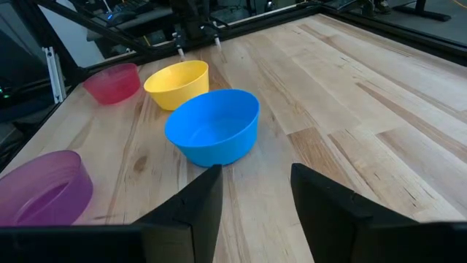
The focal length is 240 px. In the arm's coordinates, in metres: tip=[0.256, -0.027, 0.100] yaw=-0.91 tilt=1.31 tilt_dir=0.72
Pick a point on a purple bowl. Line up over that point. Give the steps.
Purple bowl: pixel (46, 188)
Where the gripper would land: below the image
Gap right in the image ~ -0.300 m
Gap up in the image ~ 0.133 m
Image right, in the arm's axes = (cos(yaw), sin(yaw)) = (cos(-0.91), sin(-0.91)) = (0.614, -0.790)
Image up, in the arm's axes = (-sin(yaw), cos(yaw)) = (0.790, 0.614)
Move = gap right * image right + gap up * image up = -0.300 * (0.614, -0.790) + 0.133 * (0.790, 0.614) = (-0.079, 0.319) m
Goal = tip + move = (0.256, -0.027) + (-0.079, 0.319) = (0.177, 0.292) m
Length of the move = sqrt((-0.079)**2 + 0.319**2) = 0.329 m
Lined up before moving (within 0.02 m)? 0.329 >= 0.02, so no
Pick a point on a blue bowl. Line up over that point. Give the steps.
Blue bowl: pixel (211, 125)
Where the gripper would land: below the image
Gap right in the image ~ -0.075 m
Gap up in the image ~ 0.213 m
Image right, in the arm's axes = (cos(yaw), sin(yaw)) = (cos(-0.91), sin(-0.91)) = (0.614, -0.790)
Image up, in the arm's axes = (-sin(yaw), cos(yaw)) = (0.790, 0.614)
Move = gap right * image right + gap up * image up = -0.075 * (0.614, -0.790) + 0.213 * (0.790, 0.614) = (0.122, 0.190) m
Goal = tip + move = (0.256, -0.027) + (0.122, 0.190) = (0.378, 0.163) m
Length of the move = sqrt(0.122**2 + 0.190**2) = 0.226 m
Lined up before moving (within 0.02 m)? 0.226 >= 0.02, so no
